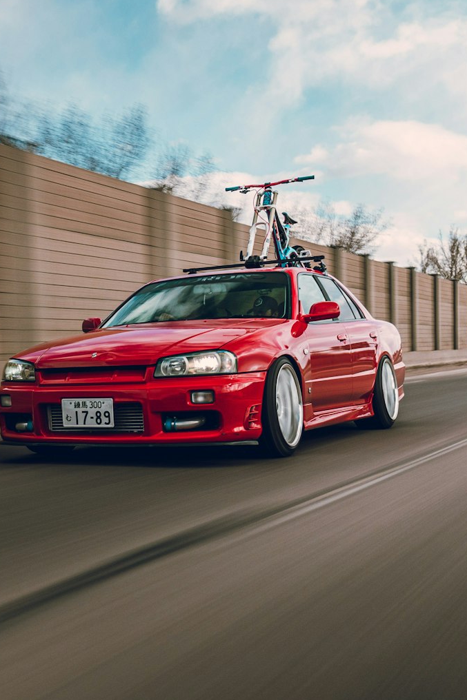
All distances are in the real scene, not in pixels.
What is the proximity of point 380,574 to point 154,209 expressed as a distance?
1649 cm

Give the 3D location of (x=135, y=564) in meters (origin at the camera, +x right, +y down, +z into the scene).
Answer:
(-0.39, 0.86, 4.17)

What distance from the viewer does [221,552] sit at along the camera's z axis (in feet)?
14.5

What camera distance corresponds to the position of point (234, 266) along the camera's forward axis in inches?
375

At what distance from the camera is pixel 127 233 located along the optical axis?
19.0m

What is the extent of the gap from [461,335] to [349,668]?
43016mm

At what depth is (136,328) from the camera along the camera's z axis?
8.07 m

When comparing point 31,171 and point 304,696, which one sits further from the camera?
point 31,171

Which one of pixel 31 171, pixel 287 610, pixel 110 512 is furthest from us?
pixel 31 171

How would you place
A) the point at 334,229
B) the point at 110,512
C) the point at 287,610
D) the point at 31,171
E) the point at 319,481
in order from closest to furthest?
the point at 287,610, the point at 110,512, the point at 319,481, the point at 31,171, the point at 334,229

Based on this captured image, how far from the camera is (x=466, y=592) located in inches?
149

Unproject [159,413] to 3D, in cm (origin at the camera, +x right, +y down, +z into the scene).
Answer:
(-49, 42, 697)

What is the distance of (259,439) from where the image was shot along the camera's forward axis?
24.2 feet

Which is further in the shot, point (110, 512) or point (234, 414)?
point (234, 414)

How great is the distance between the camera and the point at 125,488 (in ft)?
20.3

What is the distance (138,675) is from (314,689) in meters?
0.48

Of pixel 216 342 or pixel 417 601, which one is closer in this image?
pixel 417 601

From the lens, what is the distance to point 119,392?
6990 millimetres

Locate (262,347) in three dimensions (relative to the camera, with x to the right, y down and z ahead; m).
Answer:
(0.20, -0.02, 7.43)

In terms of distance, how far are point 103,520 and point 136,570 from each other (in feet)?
3.61

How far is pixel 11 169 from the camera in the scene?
15.4 meters

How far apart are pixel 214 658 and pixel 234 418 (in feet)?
13.5

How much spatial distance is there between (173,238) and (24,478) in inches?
567
